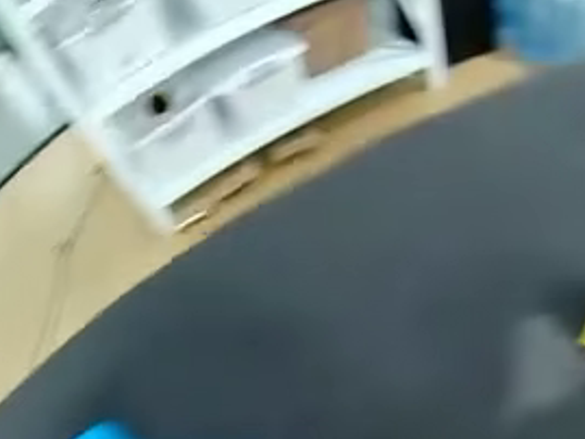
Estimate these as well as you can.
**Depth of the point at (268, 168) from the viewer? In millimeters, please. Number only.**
1632

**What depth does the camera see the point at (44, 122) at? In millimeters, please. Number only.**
2566

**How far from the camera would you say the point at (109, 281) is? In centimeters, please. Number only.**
154.7

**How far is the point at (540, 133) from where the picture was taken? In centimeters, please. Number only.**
36.4

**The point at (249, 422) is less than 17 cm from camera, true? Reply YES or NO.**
NO

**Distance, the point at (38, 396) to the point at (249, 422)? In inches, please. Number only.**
9.6

